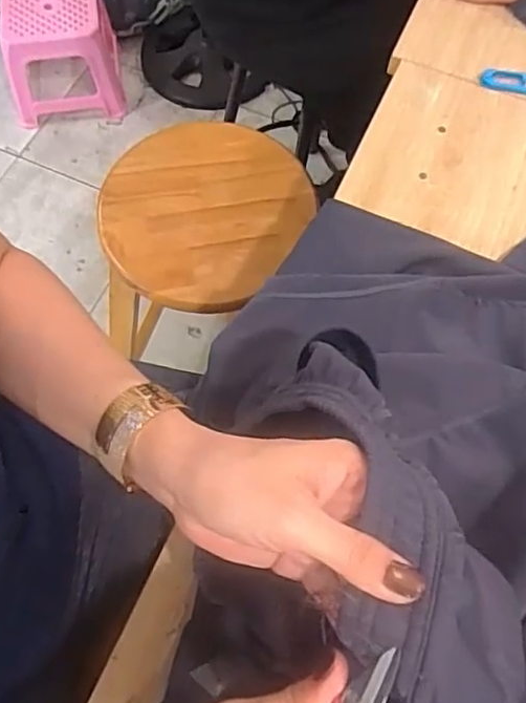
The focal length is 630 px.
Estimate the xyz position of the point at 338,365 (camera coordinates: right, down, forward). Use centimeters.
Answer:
(4.5, 0.8, 38.3)

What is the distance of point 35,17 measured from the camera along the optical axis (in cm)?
134.6

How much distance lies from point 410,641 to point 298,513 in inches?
2.50

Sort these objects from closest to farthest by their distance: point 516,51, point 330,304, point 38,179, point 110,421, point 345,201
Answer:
point 110,421 → point 330,304 → point 345,201 → point 516,51 → point 38,179

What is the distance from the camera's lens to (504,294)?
1.847 feet

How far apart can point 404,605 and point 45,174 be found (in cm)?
146.5

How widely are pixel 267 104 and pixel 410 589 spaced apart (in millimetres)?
1517

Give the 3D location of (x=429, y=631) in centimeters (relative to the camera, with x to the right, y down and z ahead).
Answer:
(6.4, 10.8, 26.0)

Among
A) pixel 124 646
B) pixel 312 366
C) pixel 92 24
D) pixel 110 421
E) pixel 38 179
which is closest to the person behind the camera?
pixel 110 421

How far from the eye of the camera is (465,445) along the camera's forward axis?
1.543 feet

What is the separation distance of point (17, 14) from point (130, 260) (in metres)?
0.977

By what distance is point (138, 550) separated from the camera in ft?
1.674

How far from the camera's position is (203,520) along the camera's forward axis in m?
0.289

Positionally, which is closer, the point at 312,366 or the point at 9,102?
the point at 312,366

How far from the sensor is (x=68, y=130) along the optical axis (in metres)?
1.542

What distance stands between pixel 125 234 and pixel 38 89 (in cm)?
109.2

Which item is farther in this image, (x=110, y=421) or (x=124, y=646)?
(x=124, y=646)

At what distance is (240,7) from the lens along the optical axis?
2.712 feet

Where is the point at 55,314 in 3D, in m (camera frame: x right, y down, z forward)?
(-0.120, -0.022, 0.359)

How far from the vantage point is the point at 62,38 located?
1.333 m

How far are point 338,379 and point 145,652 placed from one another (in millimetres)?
255

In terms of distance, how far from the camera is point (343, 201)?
0.614 meters

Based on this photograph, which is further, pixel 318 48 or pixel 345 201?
pixel 318 48
